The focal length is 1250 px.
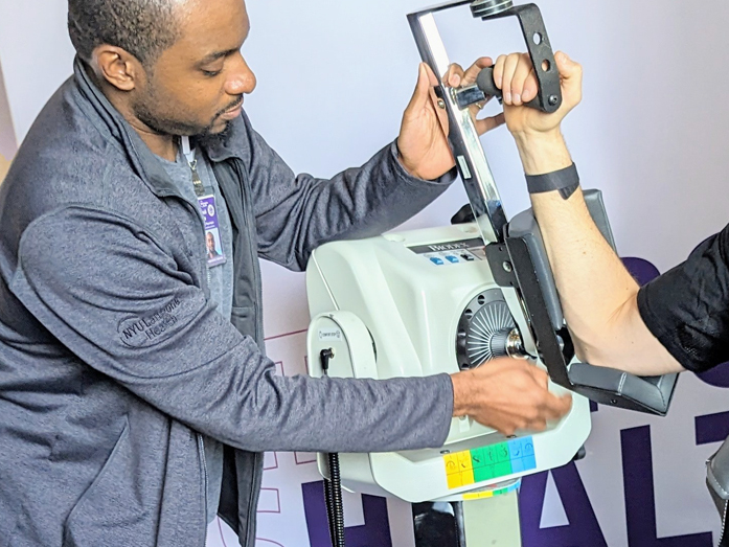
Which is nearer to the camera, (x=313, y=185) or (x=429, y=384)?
(x=429, y=384)

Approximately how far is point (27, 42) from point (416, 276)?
1404 millimetres

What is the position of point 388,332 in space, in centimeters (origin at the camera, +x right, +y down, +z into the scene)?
(4, 8, 183)

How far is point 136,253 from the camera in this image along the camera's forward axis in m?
1.68

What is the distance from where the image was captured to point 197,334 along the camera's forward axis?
170 centimetres

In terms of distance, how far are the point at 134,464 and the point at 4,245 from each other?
13.9 inches

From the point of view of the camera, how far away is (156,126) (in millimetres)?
1858

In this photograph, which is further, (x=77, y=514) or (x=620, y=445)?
(x=620, y=445)

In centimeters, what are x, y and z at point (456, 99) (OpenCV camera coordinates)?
(13, -25, 179)

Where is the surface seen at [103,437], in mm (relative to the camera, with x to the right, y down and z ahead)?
(-362, 229, 1814)

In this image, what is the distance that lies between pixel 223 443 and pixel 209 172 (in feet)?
1.39

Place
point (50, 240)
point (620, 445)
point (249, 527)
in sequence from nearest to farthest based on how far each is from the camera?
point (50, 240)
point (249, 527)
point (620, 445)

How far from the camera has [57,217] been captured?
1681 millimetres

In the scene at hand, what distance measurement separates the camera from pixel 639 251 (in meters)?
2.41

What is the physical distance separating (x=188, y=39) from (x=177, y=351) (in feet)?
1.43

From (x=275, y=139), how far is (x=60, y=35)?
0.56 meters

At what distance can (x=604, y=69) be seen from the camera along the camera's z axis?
2.37 meters

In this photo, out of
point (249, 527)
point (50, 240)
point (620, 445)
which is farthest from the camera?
point (620, 445)

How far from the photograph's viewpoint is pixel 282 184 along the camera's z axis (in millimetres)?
2163

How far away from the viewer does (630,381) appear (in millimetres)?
1724

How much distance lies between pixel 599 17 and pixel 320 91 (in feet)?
1.97

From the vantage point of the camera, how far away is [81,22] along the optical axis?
5.94 ft

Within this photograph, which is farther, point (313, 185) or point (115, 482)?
point (313, 185)
